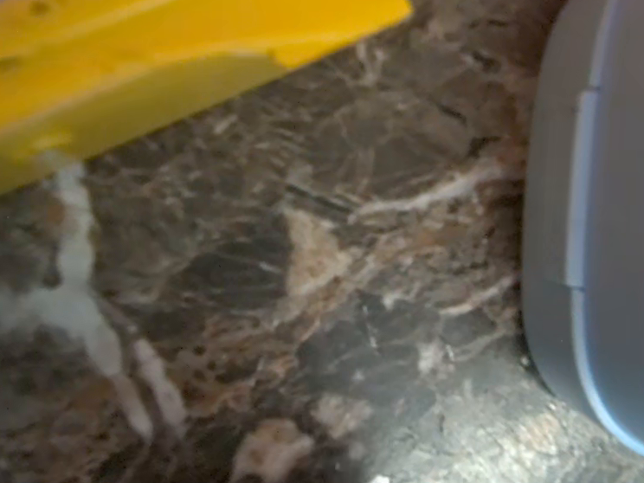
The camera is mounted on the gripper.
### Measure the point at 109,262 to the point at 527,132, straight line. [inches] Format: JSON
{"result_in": 3.2}

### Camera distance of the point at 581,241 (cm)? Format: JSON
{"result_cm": 9.3}

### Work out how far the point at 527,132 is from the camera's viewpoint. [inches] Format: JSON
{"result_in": 4.5}

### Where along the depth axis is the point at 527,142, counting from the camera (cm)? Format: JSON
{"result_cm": 11.4}

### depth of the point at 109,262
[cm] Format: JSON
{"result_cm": 10.1}

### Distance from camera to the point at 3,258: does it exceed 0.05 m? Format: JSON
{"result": true}

